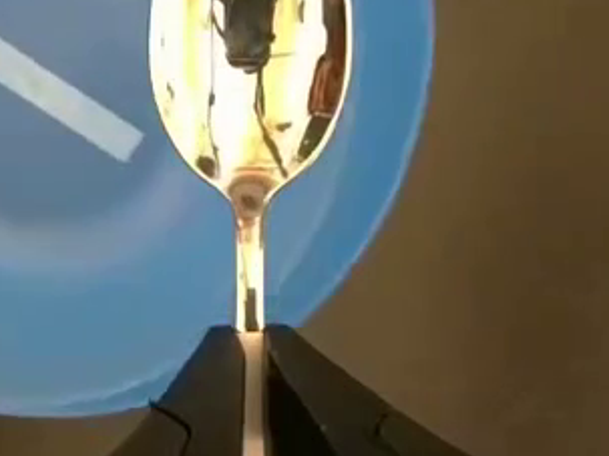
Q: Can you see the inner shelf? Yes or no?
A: no
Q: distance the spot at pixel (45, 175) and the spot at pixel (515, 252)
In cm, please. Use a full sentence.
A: In the real scene, the spot at pixel (45, 175) and the spot at pixel (515, 252) are separated by 18.0 centimetres, point to point.
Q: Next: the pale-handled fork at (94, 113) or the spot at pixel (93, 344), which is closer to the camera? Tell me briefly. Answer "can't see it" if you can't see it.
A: can't see it
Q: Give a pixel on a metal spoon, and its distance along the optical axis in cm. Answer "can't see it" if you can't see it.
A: (250, 39), 10.6 centimetres
